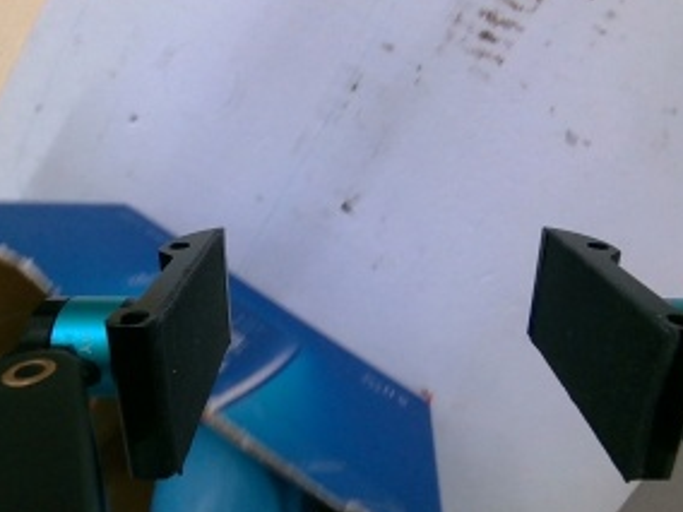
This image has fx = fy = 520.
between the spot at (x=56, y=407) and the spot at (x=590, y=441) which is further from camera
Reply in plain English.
The spot at (x=590, y=441) is further.
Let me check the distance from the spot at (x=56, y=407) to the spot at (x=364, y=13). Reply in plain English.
Approximately 0.318 meters.
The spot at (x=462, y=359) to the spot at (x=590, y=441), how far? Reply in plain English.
It's about 0.097 meters.
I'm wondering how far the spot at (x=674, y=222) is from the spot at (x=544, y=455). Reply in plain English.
I get 0.169 meters.
